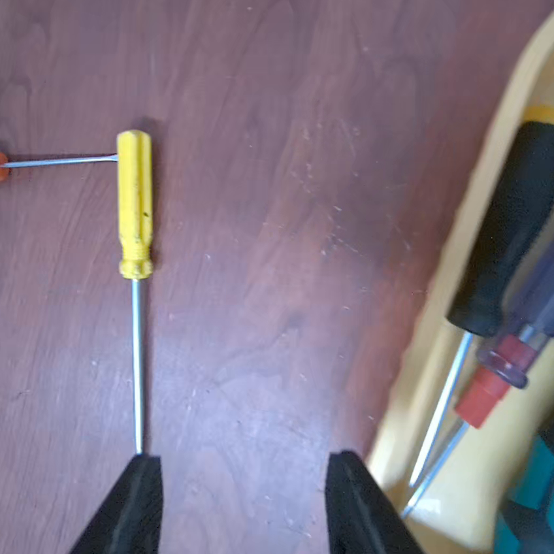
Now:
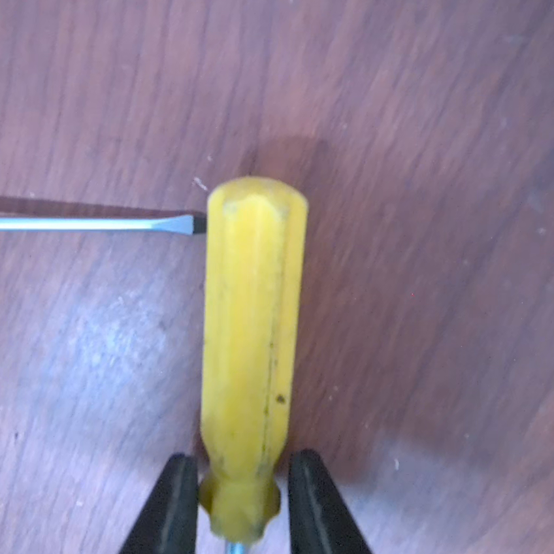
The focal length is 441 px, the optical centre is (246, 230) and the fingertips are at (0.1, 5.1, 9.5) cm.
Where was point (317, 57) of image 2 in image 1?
[163, 91]
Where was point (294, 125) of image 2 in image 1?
[157, 115]
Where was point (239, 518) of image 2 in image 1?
[134, 269]
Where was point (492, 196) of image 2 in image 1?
[230, 134]
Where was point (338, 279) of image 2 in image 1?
[178, 174]
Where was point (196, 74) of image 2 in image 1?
[124, 101]
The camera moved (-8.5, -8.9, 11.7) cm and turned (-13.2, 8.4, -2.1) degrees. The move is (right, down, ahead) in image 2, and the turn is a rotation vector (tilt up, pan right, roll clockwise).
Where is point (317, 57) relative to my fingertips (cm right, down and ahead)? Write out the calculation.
In image 1: (163, 91)
Lens distortion: small
Corrected for the turn = (163, 91) rotated by (13.2, -8.4, 2.1) degrees = (88, -46)
Parallax in x = 88 − 317 = -229 px
Pixels from centre = 88 − 246 = -158 px
Depth = (focal length × move right − pixels from centre × move ahead) / parallax = (441 × (-8.5) − (-158) × 11.7) / (-229) = (-3748.5 − (-1848.6)) / (-229) = -1899.9 / (-229) = 8.3 cm
Right of the camera ≈ 1.3 cm
Down from the camera ≈ -3.0 cm
Offset = (right, down, depth) − fingertips = (1.3, -3.0, 8.3) − (0.1, 5.1, 9.5) = (1.2, -8.1, -1.2) cm
Would the fingertips close on that exact spot? no
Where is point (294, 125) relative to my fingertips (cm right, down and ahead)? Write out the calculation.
In image 1: (157, 115)
Lens distortion: small
Corrected for the turn = (157, 115) rotated by (13.2, -8.4, 2.1) degrees = (81, -16)
Parallax in x = 81 − 294 = -213 px
Pixels from centre = 81 − 246 = -165 px
Depth = (focal length × move right − pixels from centre × move ahead) / parallax = (441 × (-8.5) − (-165) × 11.7) / (-213) = (-3748.5 − (-1930.5)) / (-213) = -1818 / (-213) = 8.5 cm
Right of the camera = (x − centre x) × depth / focal length = (294 − 246) × 8.5 / 441 = 0.9 cm
Down from the camera = (y − centre y) × depth / focal length = (125 − 230) × 8.5 / 441 = -2.0 cm
Offset = (right, down, depth) − fingertips = (0.9, -2.0, 8.5) − (0.1, 5.1, 9.5) = (0.8, -7.1, -1.0) cm
Would the fingertips close on that exact spot? no
